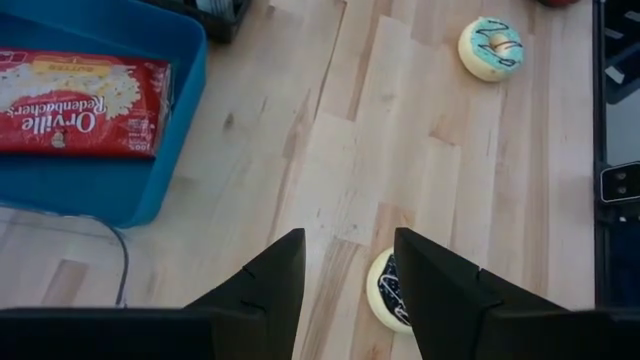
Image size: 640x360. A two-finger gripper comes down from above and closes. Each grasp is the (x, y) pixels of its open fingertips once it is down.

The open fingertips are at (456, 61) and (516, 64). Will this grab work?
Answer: Yes

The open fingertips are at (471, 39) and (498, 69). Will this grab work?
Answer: No

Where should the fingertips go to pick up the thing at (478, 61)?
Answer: [[460, 29], [509, 79]]

